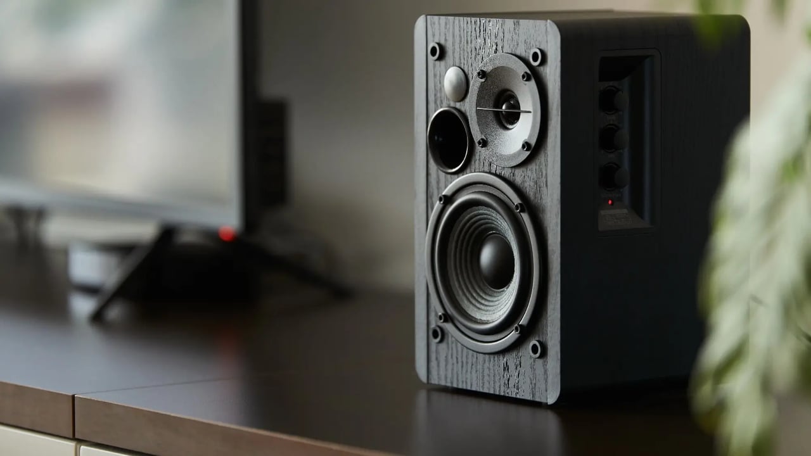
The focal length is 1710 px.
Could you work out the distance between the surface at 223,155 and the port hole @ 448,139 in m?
Approximately 0.42 m.
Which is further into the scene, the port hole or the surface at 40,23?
It's the surface at 40,23.
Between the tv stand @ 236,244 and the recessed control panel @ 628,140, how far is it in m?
Estimated: 0.60 m.
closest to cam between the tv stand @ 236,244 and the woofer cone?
The closer one is the woofer cone.
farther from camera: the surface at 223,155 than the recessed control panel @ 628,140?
yes
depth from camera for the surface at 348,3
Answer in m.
Close to 1.69 m.
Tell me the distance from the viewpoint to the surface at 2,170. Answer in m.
It's roughly 1.79 m from the lens.
